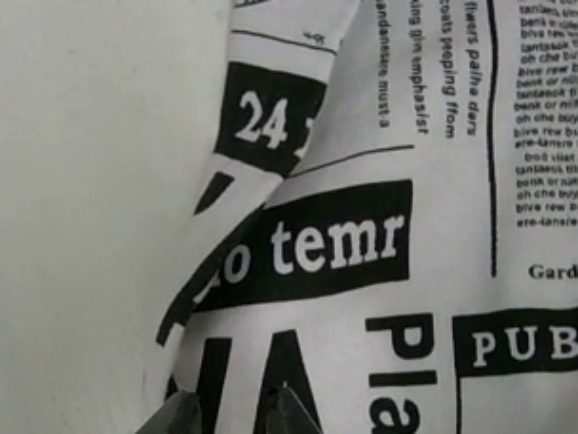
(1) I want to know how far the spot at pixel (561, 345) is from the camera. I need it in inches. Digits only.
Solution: 8.6
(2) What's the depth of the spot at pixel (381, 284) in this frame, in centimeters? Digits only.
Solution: 23.2
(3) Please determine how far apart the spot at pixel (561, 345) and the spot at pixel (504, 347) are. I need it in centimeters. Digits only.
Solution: 1.6
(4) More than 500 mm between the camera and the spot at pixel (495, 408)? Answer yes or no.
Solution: No
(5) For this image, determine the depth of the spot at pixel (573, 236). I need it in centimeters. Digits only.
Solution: 22.6
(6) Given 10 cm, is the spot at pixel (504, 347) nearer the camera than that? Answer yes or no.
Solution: No
